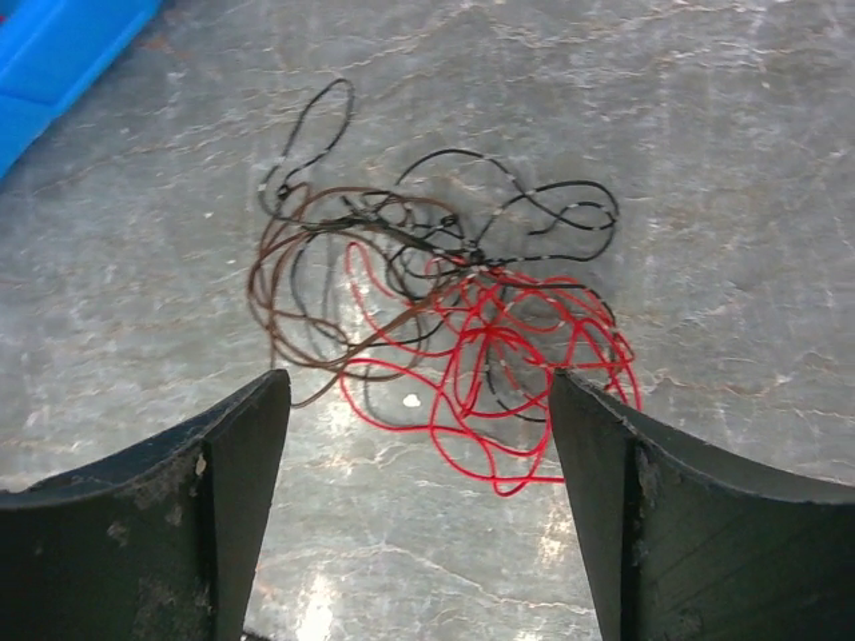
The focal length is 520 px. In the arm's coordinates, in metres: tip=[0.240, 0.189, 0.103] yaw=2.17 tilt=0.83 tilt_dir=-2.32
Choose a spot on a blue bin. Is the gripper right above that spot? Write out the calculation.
Blue bin: at (58, 43)
Going straight down, the gripper lands at: (463, 347)
Error right in the image ≈ -0.161 m
Error up in the image ≈ 0.129 m
Image right, in the arm's axes = (cos(yaw), sin(yaw)) = (cos(2.17), sin(2.17)) = (-0.564, 0.826)
Image up, in the arm's axes = (-sin(yaw), cos(yaw)) = (-0.826, -0.564)
Move = error right × image right + error up × image up = -0.161 × (-0.564, 0.826) + 0.129 × (-0.826, -0.564) = (-0.016, -0.206) m
Target = tip + move = (0.240, 0.189) + (-0.016, -0.206) = (0.224, -0.017) m
Length of the move = √((-0.016)² + (-0.206)²) = 0.207 m
Lined up (within 0.02 m)? 0.207 ≥ 0.02, so no
